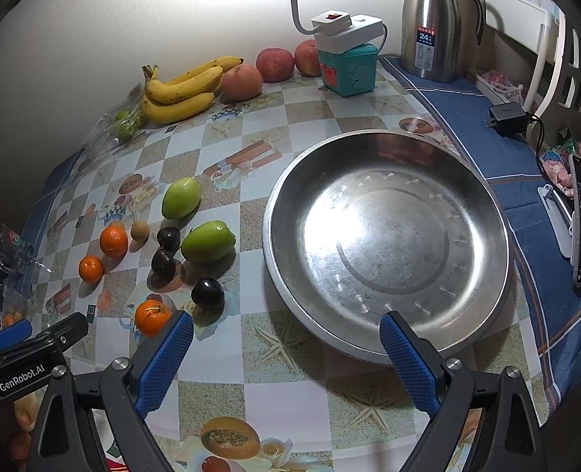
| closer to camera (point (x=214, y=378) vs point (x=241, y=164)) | point (x=214, y=378) |
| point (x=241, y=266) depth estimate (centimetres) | 22.8 |
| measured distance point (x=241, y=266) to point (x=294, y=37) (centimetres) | 47.6 |
